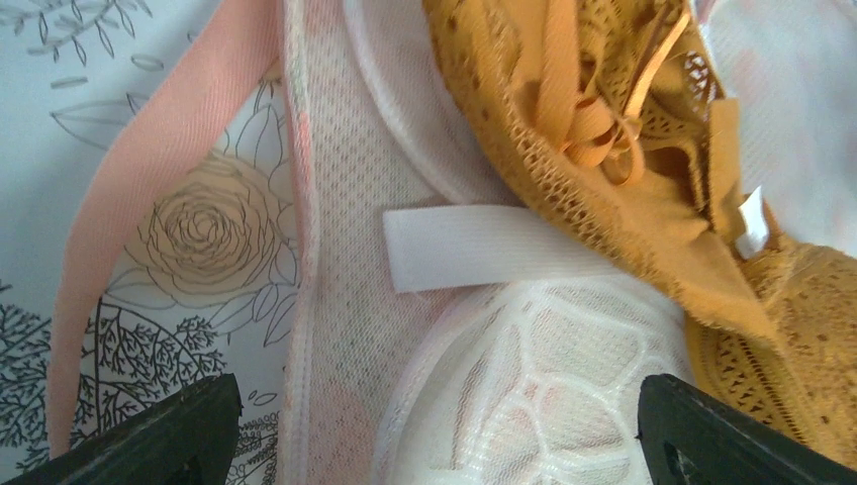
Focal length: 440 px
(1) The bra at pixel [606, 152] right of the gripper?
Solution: Yes
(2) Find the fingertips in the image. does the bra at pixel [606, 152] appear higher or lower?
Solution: Higher
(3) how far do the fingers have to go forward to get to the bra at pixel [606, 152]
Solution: Around 0.058 metres
